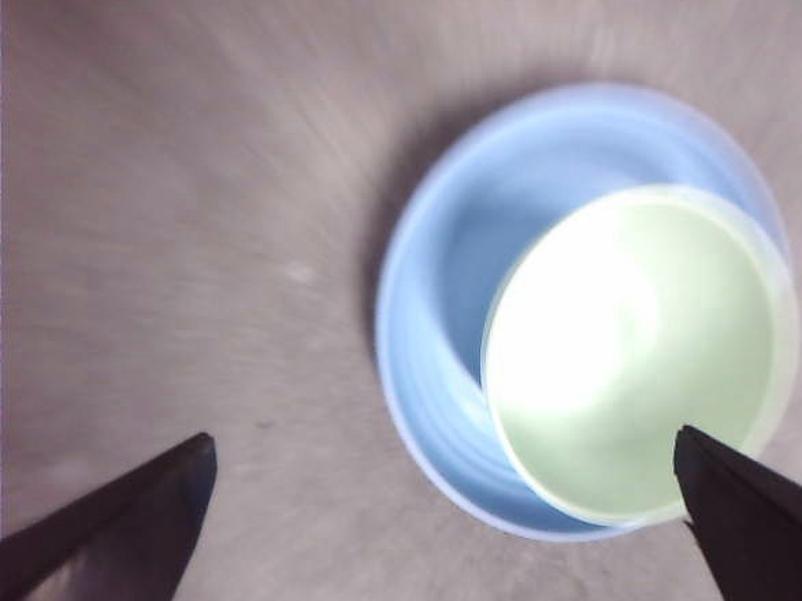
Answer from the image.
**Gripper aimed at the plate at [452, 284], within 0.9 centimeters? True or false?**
false

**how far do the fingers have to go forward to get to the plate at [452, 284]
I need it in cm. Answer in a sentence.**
In the pointing direction, the distance still to close between the jaws and the plate at [452, 284] is 15.7 centimeters.

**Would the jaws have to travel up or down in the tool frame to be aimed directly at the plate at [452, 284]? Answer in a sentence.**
For pointing at the plate at [452, 284], the required vertical shift in the tool frame is down.

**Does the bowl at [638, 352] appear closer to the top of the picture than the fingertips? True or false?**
True.

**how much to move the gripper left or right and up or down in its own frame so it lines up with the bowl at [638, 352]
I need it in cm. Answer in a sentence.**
To line the gripper up with the bowl at [638, 352] in its own frame, it should move 9.2 centimeters right and 6.1 centimeters down.

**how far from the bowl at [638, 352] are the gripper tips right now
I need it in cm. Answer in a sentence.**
From the fingertips, the distance to the bowl at [638, 352] comes to 20.3 centimeters.

